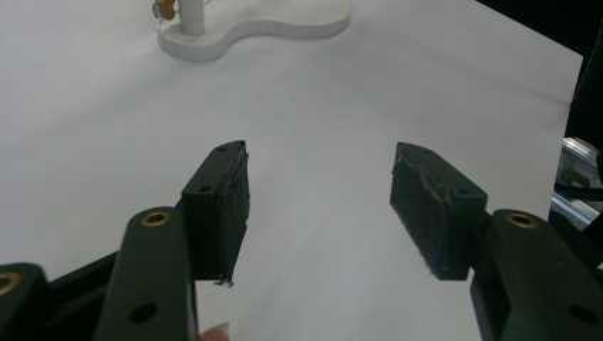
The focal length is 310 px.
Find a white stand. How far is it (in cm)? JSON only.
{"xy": [300, 19], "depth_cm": 31.9}
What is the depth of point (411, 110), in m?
0.298
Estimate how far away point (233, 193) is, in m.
0.090
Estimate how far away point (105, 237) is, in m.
0.170
